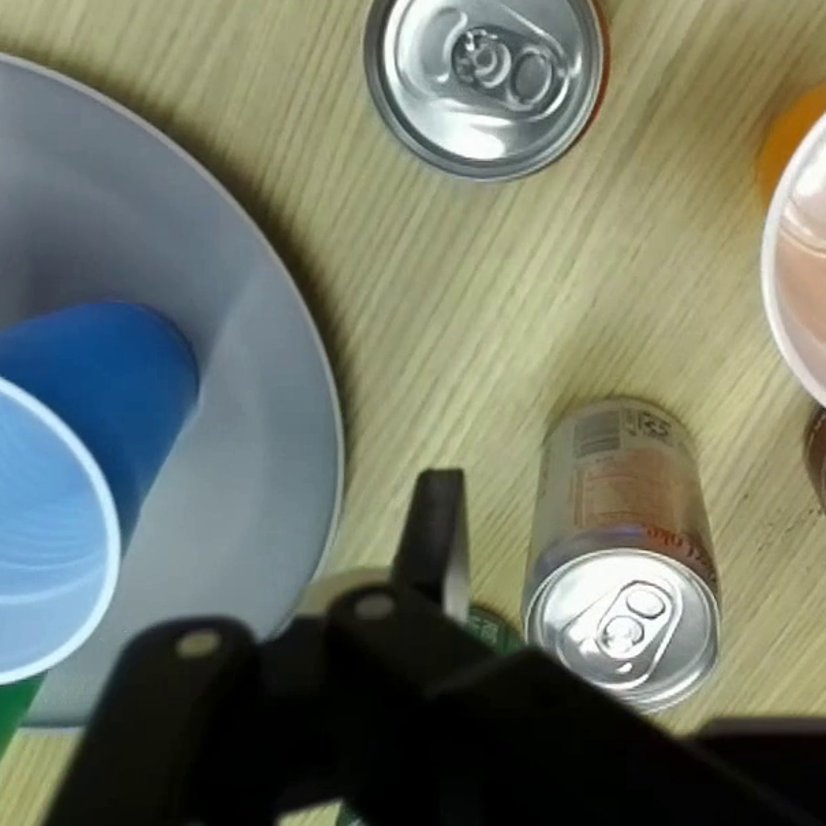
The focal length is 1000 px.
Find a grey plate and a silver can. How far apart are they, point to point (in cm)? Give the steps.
Grey plate: pixel (56, 208), depth ≈ 34.3 cm
Silver can: pixel (488, 23), depth ≈ 22.0 cm
Offset across the image ≈ 15.6 cm
Depth offset = 34.3 − 22.0 = 12.3 cm
Total distance = √(offset across the image² + depth offset²) = √(15.6² + 12.3²) = 19.9 cm
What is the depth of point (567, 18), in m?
0.218
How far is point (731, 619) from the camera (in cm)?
39.7
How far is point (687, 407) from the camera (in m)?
0.363
